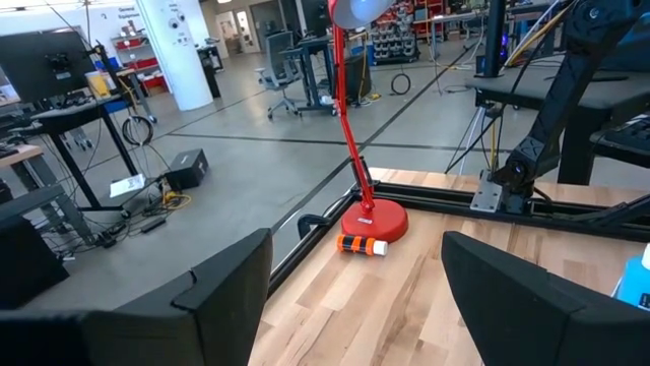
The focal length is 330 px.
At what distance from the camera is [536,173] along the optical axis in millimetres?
600

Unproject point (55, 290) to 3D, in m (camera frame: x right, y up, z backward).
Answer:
(-1.810, -0.691, -2.159)

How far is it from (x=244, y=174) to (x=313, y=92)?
5.812 feet

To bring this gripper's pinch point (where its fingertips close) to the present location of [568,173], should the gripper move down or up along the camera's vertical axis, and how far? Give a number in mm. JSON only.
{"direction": "up", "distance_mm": 53}

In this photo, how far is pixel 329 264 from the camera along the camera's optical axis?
0.658m

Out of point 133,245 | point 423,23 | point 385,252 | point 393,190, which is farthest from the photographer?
point 423,23

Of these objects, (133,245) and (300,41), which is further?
(300,41)

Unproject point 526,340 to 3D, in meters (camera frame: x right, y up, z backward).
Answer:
(0.042, -0.032, -0.068)

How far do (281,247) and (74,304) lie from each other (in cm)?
131.3

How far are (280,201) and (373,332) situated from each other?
85.77 inches

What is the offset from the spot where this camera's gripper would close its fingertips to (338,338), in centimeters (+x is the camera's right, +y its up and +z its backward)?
(0.7, -21.6, -39.7)

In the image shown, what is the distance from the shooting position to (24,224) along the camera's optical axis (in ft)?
6.758

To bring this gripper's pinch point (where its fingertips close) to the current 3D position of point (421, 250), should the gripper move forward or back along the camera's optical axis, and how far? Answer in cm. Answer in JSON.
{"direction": "forward", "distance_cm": 53.5}

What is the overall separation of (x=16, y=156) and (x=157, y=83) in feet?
14.842

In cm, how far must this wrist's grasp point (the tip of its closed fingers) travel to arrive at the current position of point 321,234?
63.5

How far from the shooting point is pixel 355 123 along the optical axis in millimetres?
3916

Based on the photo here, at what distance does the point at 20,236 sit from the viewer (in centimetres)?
204.4

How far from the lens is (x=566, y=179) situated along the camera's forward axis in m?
0.886

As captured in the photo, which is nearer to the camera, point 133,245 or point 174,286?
point 174,286

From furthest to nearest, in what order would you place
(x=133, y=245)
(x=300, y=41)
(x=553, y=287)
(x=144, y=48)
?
(x=144, y=48) > (x=300, y=41) > (x=133, y=245) > (x=553, y=287)

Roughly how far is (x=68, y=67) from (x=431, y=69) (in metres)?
4.974

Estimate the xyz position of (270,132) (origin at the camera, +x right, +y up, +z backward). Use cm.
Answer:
(-72.7, 67.8, -418.1)

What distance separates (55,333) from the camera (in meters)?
0.036

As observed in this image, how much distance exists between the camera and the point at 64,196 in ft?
7.985

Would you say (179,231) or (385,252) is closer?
(385,252)

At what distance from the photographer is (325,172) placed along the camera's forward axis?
2.946 metres

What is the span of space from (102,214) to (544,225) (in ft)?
10.947
